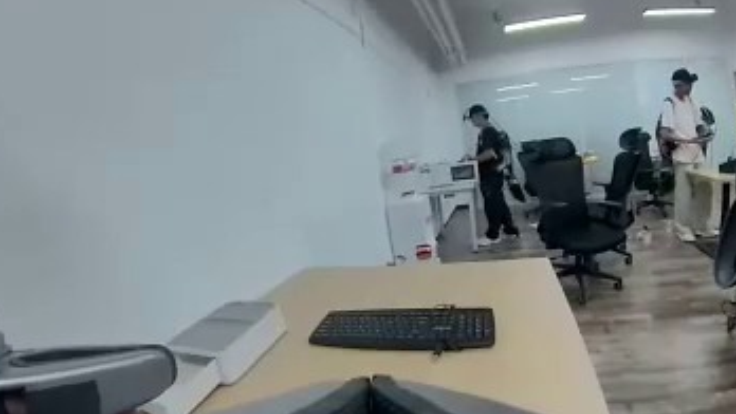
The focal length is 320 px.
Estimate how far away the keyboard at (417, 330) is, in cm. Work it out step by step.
Real size ≈ 42.8 cm
Opposite edges: (311, 335), (493, 327)
Size in the image = √((493 - 311)² + (335 - 327)²) = 182 px
Distance from the camera = focal length · real size / size in the image = 320 · 42.8 / 182 = 75.3 cm
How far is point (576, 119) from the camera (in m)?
4.317
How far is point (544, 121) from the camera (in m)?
4.477
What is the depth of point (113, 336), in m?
0.614
